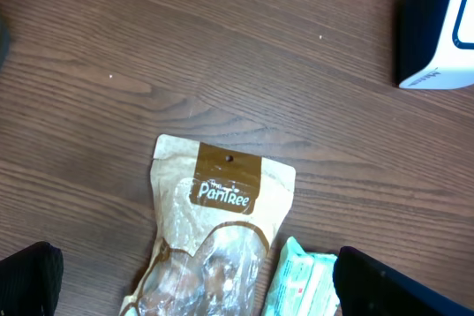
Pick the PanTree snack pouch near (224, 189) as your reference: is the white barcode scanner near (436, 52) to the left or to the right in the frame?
right
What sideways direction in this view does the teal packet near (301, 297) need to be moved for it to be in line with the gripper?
left
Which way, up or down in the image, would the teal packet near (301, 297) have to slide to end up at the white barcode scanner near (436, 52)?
up
